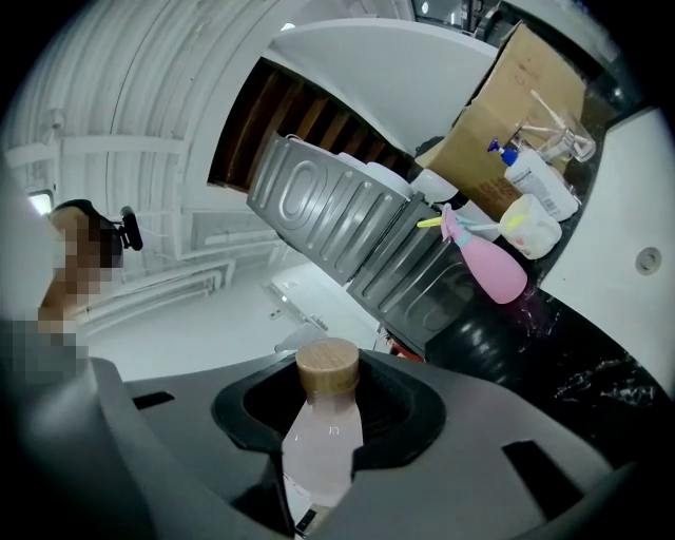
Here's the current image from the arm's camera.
**Depth reading at the tan cap located at 328,367, in centimeters? Round it. Answer in a sentence.**
Its depth is about 8 cm.

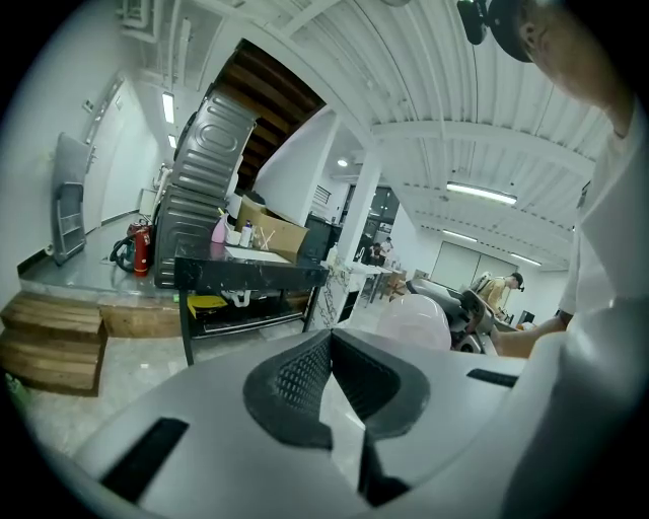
**Depth reading at the bottle located at 418,320, in centimeters? Round it. Answer in a sentence.**
Its depth is about 13 cm.

